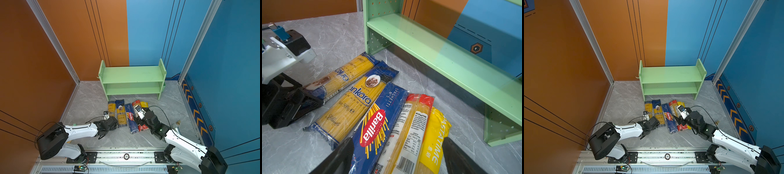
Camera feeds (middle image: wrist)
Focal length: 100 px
Q: Quick one: depth of the yellow-ended packet @ (437, 130)? Tell me briefly.
A: 255 millimetres or so.
Q: Forward gap along the gripper's axis between gripper tips and the red-ended packet @ (415, 122)? Answer in a sentence.
A: It's 112 millimetres.
Q: Estimate how much forward motion is left before the fingertips draw level with the navy Barilla packet @ (381, 116). Answer in a sentence.
A: I'd say 116 millimetres.
Q: State whether the red-ended packet @ (415, 122) appears left or right of the gripper. Tell me briefly.
A: Easy: right.
Q: What lateral offset separates the navy Barilla packet @ (381, 116) from the gripper's fingertips? Tell me briefly.
A: 41 millimetres to the left, approximately.
